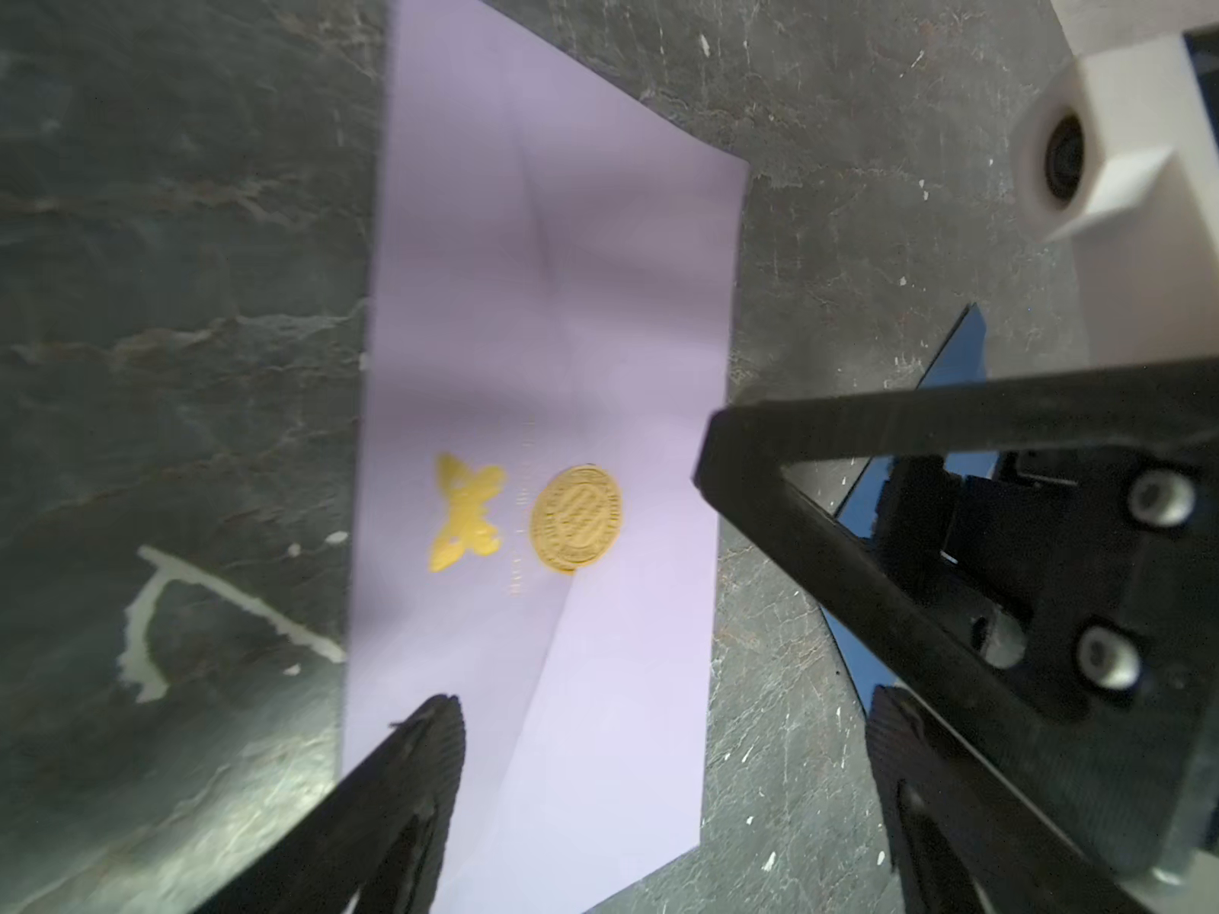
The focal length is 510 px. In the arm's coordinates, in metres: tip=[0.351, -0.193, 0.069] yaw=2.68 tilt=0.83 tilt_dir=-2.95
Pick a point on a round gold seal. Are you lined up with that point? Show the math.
Round gold seal: at (580, 503)
Where the gripper would land if lowered straight down: (534, 640)
Error right in the image ≈ 0.013 m
Error up in the image ≈ 0.034 m
Image right, in the arm's axes = (cos(yaw), sin(yaw)) = (cos(2.68), sin(2.68)) = (-0.895, 0.445)
Image up, in the arm's axes = (-sin(yaw), cos(yaw)) = (-0.445, -0.895)
Move = error right × image right + error up × image up = 0.013 × (-0.895, 0.445) + 0.034 × (-0.445, -0.895) = (-0.027, -0.025) m
Target = tip + move = (0.351, -0.193) + (-0.027, -0.025) = (0.324, -0.218) m
Length of the move = √((-0.027)² + (-0.025)²) = 0.037 m
Lined up (within 0.02 m)? 0.037 ≥ 0.02, so no
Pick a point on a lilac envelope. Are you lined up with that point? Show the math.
Lilac envelope: at (559, 233)
Where the gripper would land if lowered straight down: (534, 640)
Error right in the image ≈ 0.006 m
Error up in the image ≈ 0.101 m
Image right, in the arm's axes = (cos(yaw), sin(yaw)) = (cos(2.68), sin(2.68)) = (-0.895, 0.445)
Image up, in the arm's axes = (-sin(yaw), cos(yaw)) = (-0.445, -0.895)
Move = error right × image right + error up × image up = 0.006 × (-0.895, 0.445) + 0.101 × (-0.445, -0.895) = (-0.050, -0.088) m
Target = tip + move = (0.351, -0.193) + (-0.050, -0.088) = (0.301, -0.281) m
Length of the move = √((-0.050)² + (-0.088)²) = 0.101 m
Lined up (within 0.02 m)? 0.101 ≥ 0.02, so no
